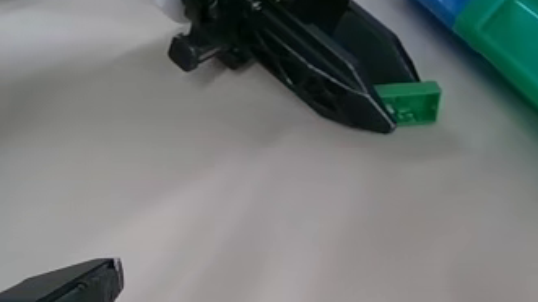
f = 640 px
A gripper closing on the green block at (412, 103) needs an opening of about two centimetres.
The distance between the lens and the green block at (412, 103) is twenty-seven centimetres.
